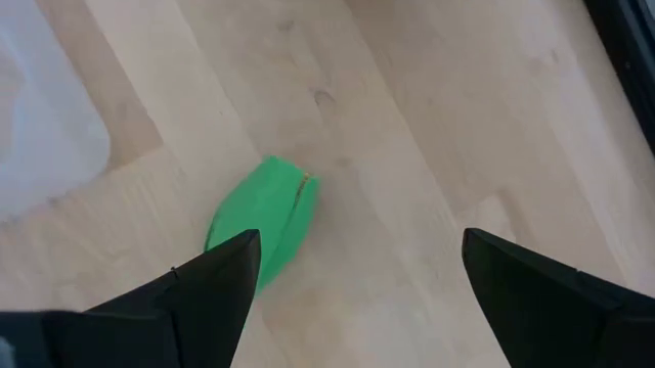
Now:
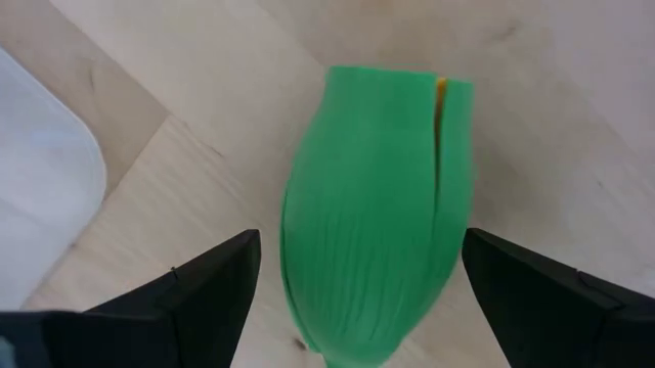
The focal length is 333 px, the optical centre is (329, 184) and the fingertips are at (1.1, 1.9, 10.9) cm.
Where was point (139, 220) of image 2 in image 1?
[115, 198]
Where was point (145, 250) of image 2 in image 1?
[111, 222]
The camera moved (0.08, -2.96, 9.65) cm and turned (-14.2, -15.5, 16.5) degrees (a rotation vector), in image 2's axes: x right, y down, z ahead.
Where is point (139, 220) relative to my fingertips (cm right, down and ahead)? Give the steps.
Match in image 1: (115, 198)
Lens distortion: small
Without the rotation = (115, 198) rotated by (14.2, 15.5, -16.5) degrees = (225, 160)
Disparity in x = 225 - 139 = 86 px
Pixels from centre = 225 - 329 = -104 px
Depth = (focal length * move right - pixels from centre * move ahead) / disparity = (333 * 0.08 - (-104) * 9.65) / 86 = (26.64 - (-1003.6)) / 86 = 1030.24 / 86 = 12.0 cm
Right of the camera = (x - centre x) * depth / focal length = (139 - 329) * 12.0 / 333 = -6.8 cm
Down from the camera = (y - centre y) * depth / focal length = (220 - 184) * 12.0 / 333 = 1.3 cm
From the fingertips = (right, down, depth) - fingertips = (-6.8, 1.3, 12.0) - (1.1, 1.9, 10.9) = (-7.9, -0.6, 1.1) cm
Would the fingertips close on that exact spot? no
